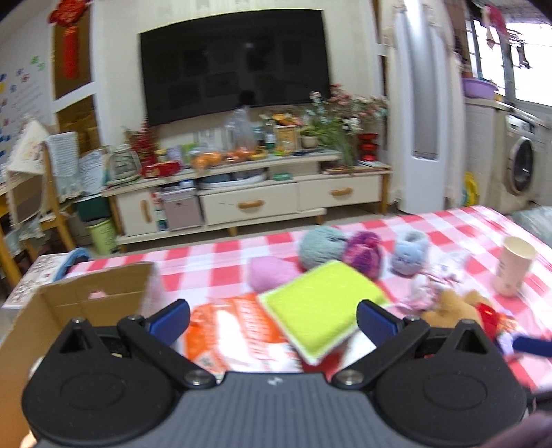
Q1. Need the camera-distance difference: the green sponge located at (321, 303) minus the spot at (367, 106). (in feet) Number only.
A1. -3.7

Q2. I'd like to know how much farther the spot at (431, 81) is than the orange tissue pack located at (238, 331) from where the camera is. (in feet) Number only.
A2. 2.7

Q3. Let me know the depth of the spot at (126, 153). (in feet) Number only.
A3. 4.3

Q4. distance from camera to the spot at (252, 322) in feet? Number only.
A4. 0.8

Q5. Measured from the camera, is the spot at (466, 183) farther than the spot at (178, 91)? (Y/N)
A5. Y.

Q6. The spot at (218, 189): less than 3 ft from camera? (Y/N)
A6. N.

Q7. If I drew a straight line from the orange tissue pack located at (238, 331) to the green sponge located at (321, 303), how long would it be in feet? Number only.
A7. 0.3

